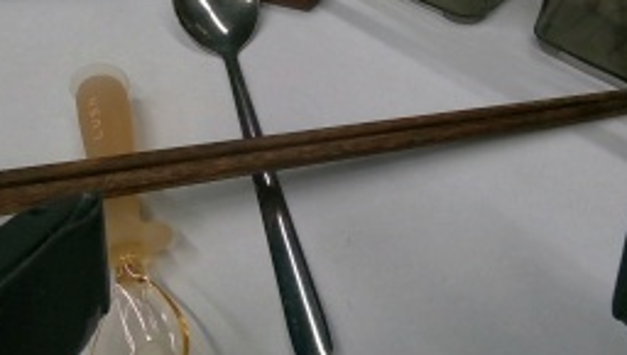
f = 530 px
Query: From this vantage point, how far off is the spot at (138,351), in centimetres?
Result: around 13.8 cm
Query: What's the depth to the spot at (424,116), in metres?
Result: around 0.173 m
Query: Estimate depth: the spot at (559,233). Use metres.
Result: around 0.155 m
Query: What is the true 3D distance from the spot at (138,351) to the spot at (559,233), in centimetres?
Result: around 12.1 cm
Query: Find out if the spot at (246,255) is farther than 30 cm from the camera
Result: no
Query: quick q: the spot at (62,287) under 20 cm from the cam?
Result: yes
